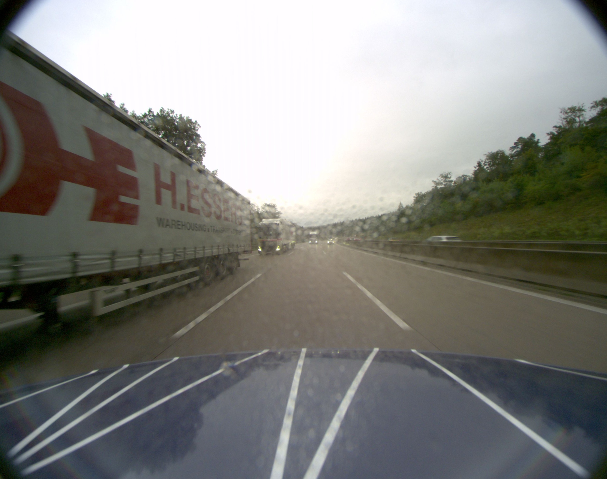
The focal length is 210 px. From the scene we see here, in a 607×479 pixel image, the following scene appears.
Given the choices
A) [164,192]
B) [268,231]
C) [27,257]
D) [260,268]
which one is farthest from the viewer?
[268,231]

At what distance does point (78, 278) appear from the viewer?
314cm

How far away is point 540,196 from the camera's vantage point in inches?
1332

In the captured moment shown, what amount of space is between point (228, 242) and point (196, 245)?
264cm

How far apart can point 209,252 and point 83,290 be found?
3.61 m

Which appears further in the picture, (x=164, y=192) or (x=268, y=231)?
(x=268, y=231)

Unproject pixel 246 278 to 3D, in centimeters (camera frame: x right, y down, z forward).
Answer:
(-256, 161, 944)

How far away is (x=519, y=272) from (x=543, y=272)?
27.2 inches

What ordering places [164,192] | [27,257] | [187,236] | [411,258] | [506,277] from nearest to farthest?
[27,257] → [164,192] → [187,236] → [506,277] → [411,258]

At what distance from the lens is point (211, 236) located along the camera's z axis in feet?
24.7

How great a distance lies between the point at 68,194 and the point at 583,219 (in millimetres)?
42252

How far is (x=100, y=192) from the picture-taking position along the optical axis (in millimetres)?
3479

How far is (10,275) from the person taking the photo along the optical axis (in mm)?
2374

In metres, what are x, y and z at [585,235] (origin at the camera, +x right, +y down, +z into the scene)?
(30.26, -0.69, 22.97)

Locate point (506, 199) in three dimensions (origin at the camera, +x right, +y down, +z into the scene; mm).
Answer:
(37094, -7770, 39137)

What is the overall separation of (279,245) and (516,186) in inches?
1717

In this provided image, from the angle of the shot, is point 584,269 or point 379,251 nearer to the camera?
point 584,269

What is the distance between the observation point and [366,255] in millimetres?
18993

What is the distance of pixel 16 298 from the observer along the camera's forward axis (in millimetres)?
2442

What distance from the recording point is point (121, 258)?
3.80m

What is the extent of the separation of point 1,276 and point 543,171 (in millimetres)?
81082

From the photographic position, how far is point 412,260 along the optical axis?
44.9ft

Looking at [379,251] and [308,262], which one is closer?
[308,262]
